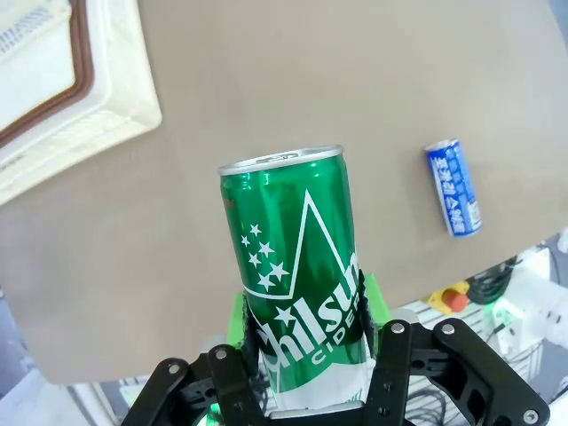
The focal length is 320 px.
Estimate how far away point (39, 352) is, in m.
0.425
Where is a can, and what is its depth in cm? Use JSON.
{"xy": [287, 200], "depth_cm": 10.3}
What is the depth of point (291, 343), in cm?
11.7
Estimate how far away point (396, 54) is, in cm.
40.7
